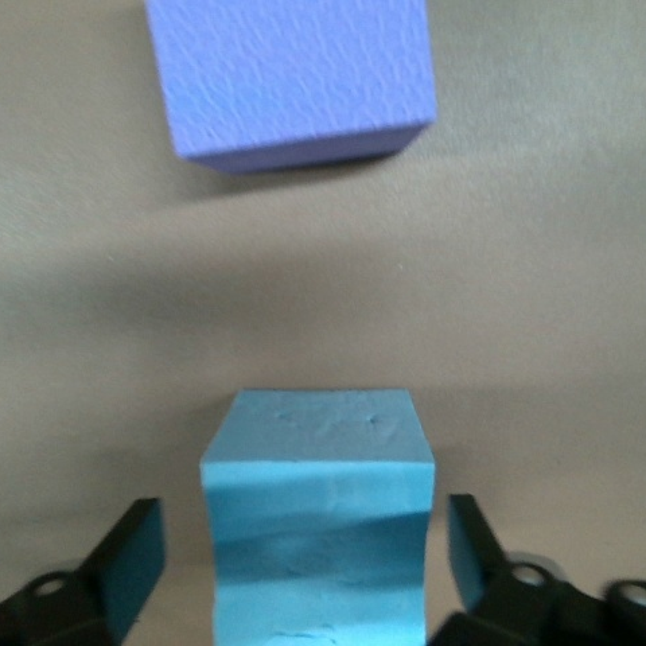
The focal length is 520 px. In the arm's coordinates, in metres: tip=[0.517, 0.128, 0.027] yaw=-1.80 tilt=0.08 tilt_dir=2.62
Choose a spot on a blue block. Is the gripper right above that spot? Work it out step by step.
Blue block: pixel (315, 518)
Going straight down, the gripper lands at: (306, 514)
Offset right in the picture ≈ 0.006 m
Offset up in the picture ≈ 0.016 m
Picture right, in the arm's axes = (cos(yaw), sin(yaw)) = (cos(-1.80), sin(-1.80)) = (-0.227, -0.974)
Picture up, in the arm's axes = (-sin(yaw), cos(yaw)) = (0.974, -0.227)
Move = offset right × picture right + offset up × picture up = 0.006 × (-0.227, -0.974) + 0.016 × (0.974, -0.227) = (0.014, -0.009) m
Target = tip + move = (0.517, 0.128) + (0.014, -0.009) = (0.531, 0.119) m
Length of the move = √(0.014² + (-0.009)²) = 0.017 m
Lined up (within 0.02 m)? 0.017 < 0.02, so yes
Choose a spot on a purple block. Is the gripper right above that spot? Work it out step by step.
Purple block: pixel (288, 82)
Going straight down, the gripper lands at: (306, 514)
Offset right in the picture ≈ 0.002 m
Offset up in the picture ≈ 0.121 m
Picture right, in the arm's axes = (cos(yaw), sin(yaw)) = (cos(-1.80), sin(-1.80)) = (-0.227, -0.974)
Picture up, in the arm's axes = (-sin(yaw), cos(yaw)) = (0.974, -0.227)
Move = offset right × picture right + offset up × picture up = 0.002 × (-0.227, -0.974) + 0.121 × (0.974, -0.227) = (0.117, -0.029) m
Target = tip + move = (0.517, 0.128) + (0.117, -0.029) = (0.634, 0.099) m
Length of the move = √(0.117² + (-0.029)²) = 0.121 m
Lined up (within 0.02 m)? 0.121 ≥ 0.02, so no
